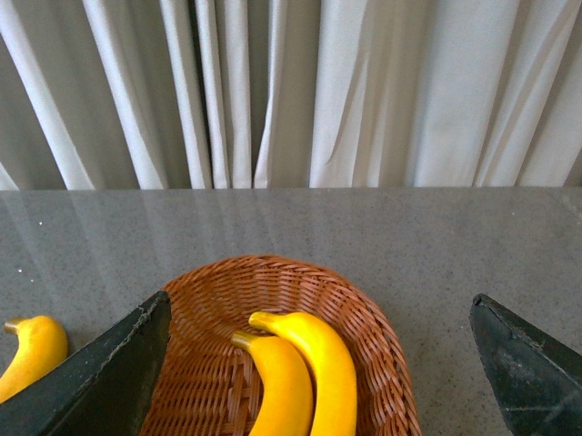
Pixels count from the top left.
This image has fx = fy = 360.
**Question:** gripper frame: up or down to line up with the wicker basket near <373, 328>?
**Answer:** down

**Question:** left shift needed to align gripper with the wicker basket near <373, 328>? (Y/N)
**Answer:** N

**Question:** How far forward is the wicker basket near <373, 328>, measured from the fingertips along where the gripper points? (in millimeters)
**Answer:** around 147 millimeters

